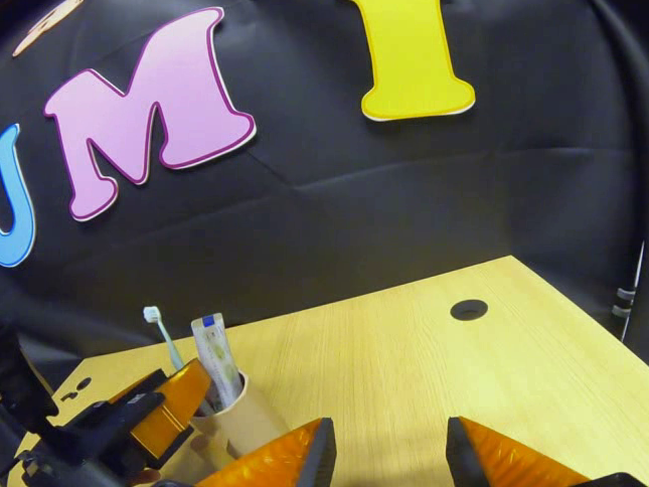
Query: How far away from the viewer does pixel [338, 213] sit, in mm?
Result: about 500 mm
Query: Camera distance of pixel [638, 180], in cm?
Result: about 35.0 cm
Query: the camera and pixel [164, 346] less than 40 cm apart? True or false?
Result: false
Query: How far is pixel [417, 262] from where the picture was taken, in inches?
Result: about 21.4 in
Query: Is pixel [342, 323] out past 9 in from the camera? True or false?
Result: true
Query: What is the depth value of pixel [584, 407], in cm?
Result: about 18.6 cm
